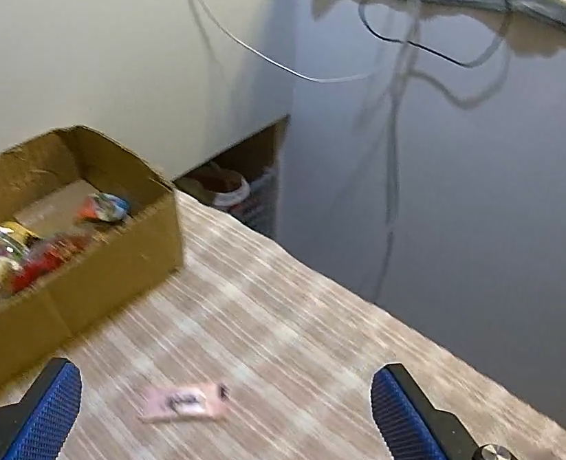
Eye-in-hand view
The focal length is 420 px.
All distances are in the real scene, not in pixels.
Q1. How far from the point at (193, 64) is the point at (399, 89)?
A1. ~30.0 cm

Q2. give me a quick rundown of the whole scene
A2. A surface covered with a checked cloth has a small pink packet lying on it between two dark gripper fingers with blue ridged pads. An open cardboard box holding colorful wrapped items sits on the left. Behind are pale walls with a few cables hanging down.

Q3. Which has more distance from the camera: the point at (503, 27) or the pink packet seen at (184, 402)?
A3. the point at (503, 27)

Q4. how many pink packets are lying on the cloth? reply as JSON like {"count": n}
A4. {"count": 1}

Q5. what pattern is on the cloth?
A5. beige and white checks

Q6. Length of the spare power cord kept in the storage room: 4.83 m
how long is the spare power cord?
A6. 4.83 m

